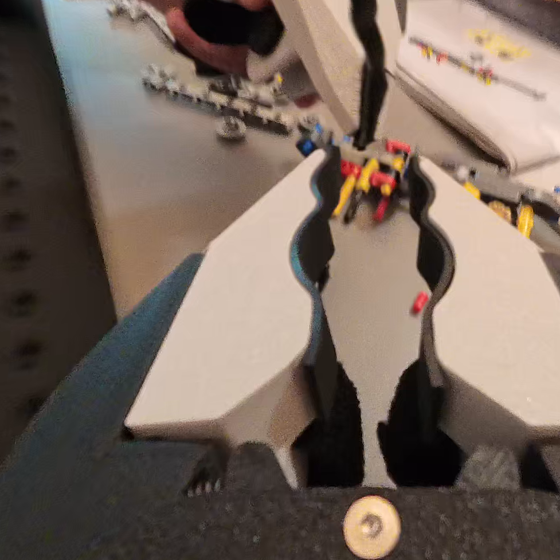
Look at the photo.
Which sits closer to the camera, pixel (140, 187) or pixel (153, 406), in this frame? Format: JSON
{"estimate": "pixel (153, 406)"}
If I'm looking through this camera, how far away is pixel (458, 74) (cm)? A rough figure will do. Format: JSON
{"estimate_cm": 36}
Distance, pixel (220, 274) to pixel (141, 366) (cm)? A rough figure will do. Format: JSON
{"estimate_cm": 2}
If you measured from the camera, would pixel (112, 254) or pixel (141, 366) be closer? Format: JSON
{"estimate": "pixel (141, 366)"}
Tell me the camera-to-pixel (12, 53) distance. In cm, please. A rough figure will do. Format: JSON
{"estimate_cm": 29}
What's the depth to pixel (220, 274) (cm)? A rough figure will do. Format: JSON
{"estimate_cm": 9}
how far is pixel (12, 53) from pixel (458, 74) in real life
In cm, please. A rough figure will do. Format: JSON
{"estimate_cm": 31}
